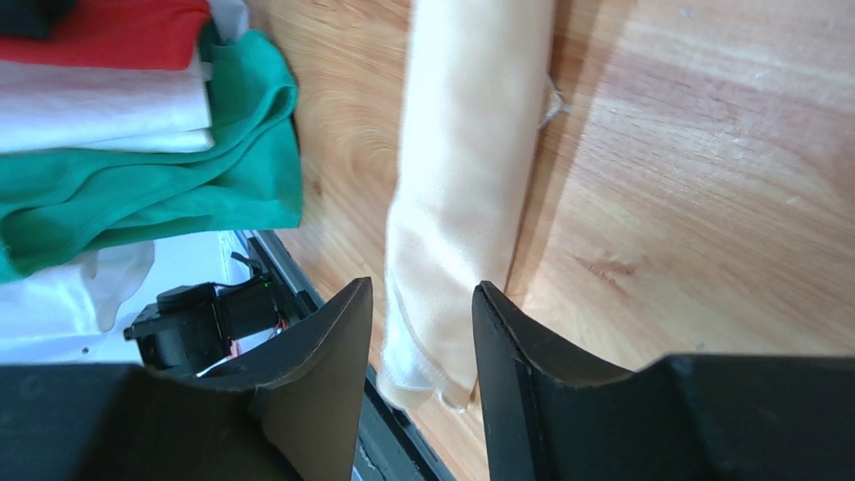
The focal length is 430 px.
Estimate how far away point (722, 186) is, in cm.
12.0
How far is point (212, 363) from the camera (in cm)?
44.9
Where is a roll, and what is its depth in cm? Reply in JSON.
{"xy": [466, 171], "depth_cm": 16.3}
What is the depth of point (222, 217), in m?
0.37
